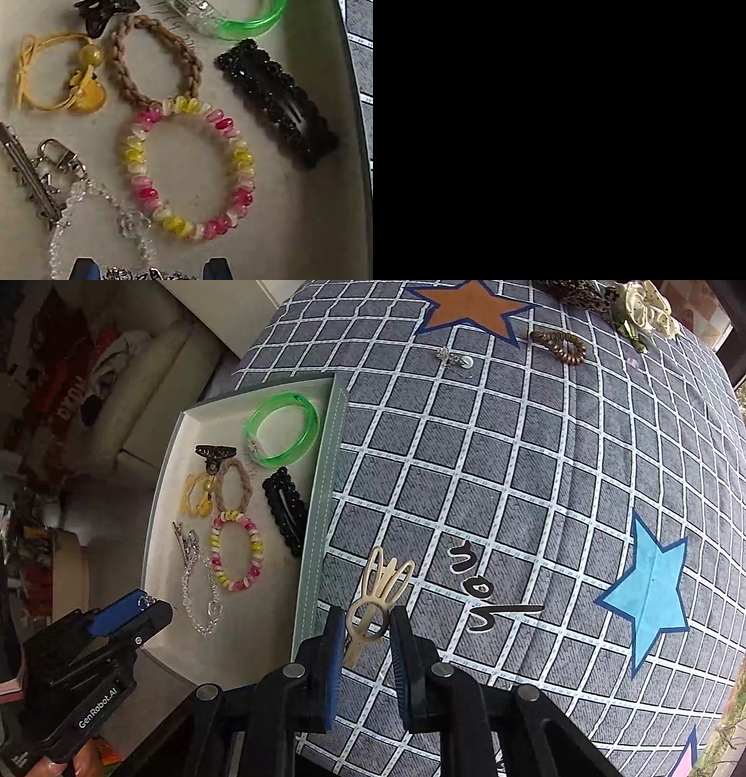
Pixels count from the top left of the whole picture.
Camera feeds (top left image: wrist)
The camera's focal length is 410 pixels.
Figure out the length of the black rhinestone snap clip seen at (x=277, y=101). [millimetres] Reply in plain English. My estimate is 83 millimeters.
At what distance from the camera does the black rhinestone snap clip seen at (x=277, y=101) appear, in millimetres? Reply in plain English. Roughly 222 millimeters from the viewpoint.
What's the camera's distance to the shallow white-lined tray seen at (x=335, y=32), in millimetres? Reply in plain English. Somewhere near 217 millimeters.
